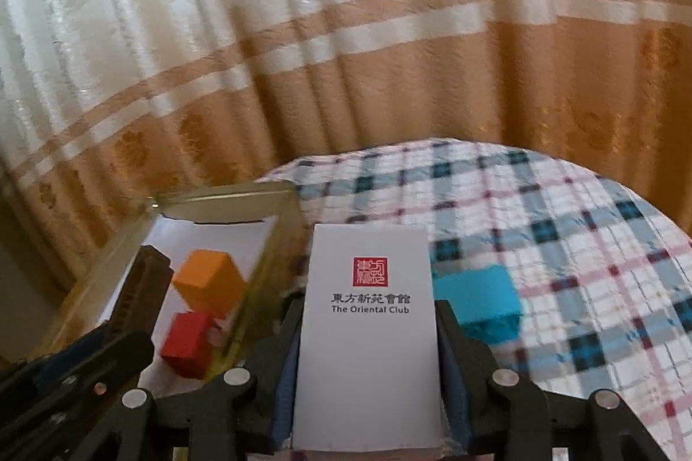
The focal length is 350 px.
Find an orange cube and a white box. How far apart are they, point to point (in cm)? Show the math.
Orange cube: at (209, 282), depth ≈ 23.6 cm
White box: at (368, 370), depth ≈ 9.1 cm
Gap across the image ≈ 11.6 cm
Depth gap = 23.6 - 9.1 = 14.5 cm
Distance = √(gap across the image² + depth gap²) = √(11.6² + 14.5²) = 18.6 cm
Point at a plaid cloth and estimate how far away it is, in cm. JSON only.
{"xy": [626, 308], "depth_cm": 17.7}
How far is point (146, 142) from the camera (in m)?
0.576
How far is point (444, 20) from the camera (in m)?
0.345
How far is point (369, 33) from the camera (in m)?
0.379
